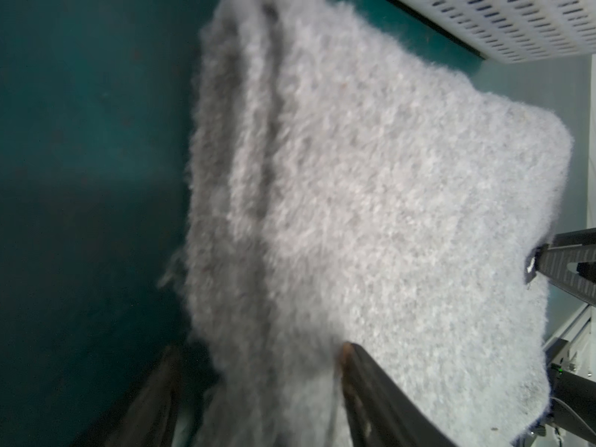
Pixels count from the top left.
Query: Left or right: where is the white perforated basket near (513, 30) relative to the jaws?
Result: right
Query: how far ahead of the gripper tips is the white perforated basket along its axis
Give it in inches.
Result: 3.8
Query: Using the camera on my hand, how far up or down is the white perforated basket from where I point (inches)? Use signs: + is up.
Result: +4.4
